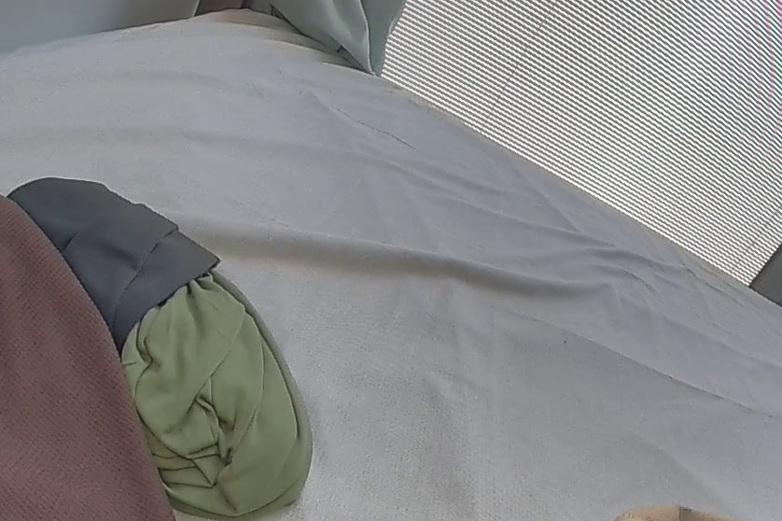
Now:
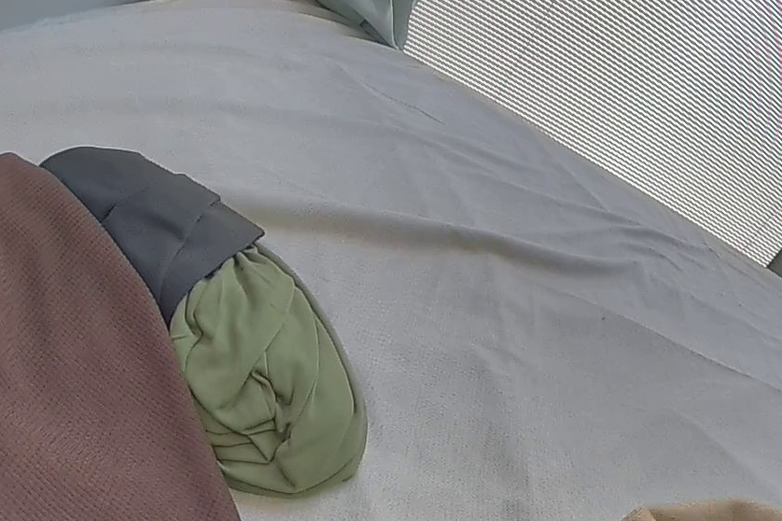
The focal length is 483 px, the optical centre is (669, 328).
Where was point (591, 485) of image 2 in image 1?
[541, 510]
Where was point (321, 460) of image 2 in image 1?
[262, 485]
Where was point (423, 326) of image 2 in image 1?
[376, 352]
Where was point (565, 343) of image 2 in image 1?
[524, 367]
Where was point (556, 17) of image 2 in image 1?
[531, 41]
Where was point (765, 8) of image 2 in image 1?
[739, 28]
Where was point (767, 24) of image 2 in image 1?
[742, 44]
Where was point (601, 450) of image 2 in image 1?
[554, 475]
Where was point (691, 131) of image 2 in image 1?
[669, 151]
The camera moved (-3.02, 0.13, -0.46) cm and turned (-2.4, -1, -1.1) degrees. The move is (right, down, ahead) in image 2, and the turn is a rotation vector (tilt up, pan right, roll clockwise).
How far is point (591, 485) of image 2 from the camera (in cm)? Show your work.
Match in image 1: (541, 510)
Lens distortion: too large to triangulate
Depth by eye ~ 32.5 cm
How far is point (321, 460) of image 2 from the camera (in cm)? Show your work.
Match in image 1: (262, 485)
Lens distortion: too large to triangulate
Depth by eye ~ 19.9 cm
